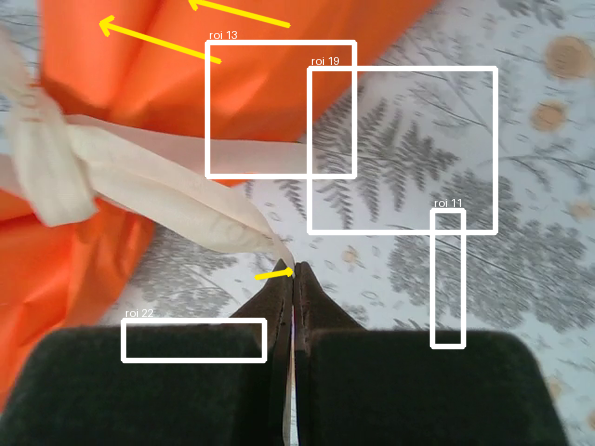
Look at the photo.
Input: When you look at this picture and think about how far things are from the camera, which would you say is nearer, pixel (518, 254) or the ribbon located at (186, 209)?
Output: The ribbon located at (186, 209) is closest.
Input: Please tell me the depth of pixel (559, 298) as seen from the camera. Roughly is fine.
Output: Depth: 25 cm.
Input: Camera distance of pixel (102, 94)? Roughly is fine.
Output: Roughly 19 cm.
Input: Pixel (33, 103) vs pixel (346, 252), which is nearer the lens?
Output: That's pixel (33, 103).
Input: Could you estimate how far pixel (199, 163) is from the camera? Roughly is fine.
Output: About 19 cm from the camera.
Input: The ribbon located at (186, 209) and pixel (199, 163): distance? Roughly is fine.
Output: It's about 3 cm.
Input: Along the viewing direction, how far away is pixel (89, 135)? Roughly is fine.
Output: Close to 18 cm.
